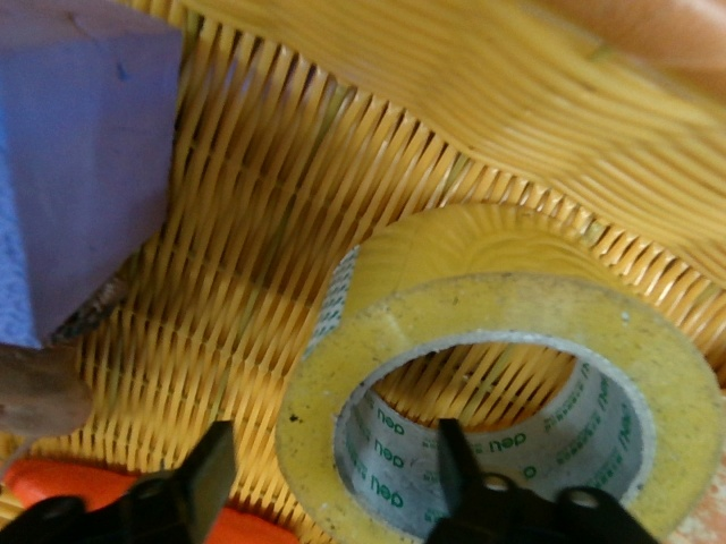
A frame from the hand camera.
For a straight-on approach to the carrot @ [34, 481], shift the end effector 0.131 meters left and 0.032 meters down.
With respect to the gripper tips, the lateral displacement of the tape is 0.036 meters right.
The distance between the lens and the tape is 0.091 meters.
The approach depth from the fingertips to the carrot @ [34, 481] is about 0.021 meters.
